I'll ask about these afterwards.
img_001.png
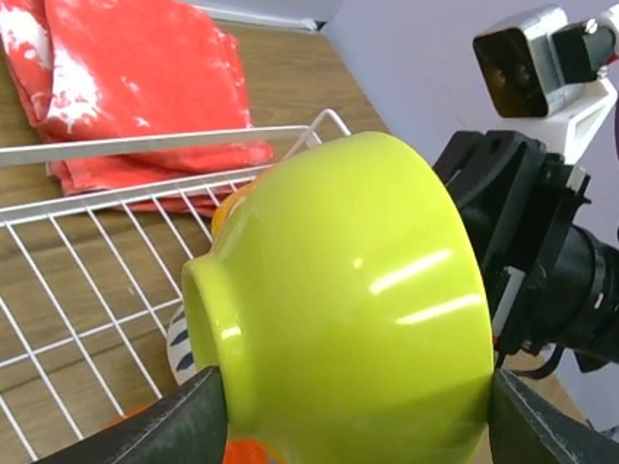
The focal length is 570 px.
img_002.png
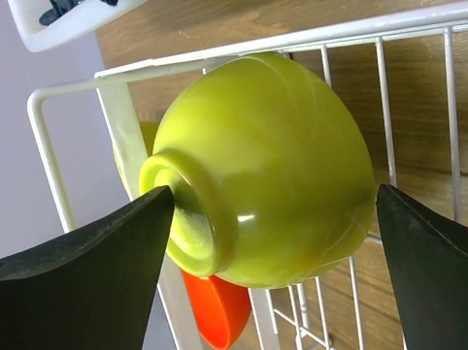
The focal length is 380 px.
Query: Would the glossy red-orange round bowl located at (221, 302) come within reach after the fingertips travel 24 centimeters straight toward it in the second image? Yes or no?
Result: yes
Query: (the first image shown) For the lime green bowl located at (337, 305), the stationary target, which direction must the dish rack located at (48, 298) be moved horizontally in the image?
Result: right
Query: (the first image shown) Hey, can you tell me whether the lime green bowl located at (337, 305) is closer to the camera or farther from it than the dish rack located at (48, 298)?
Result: closer
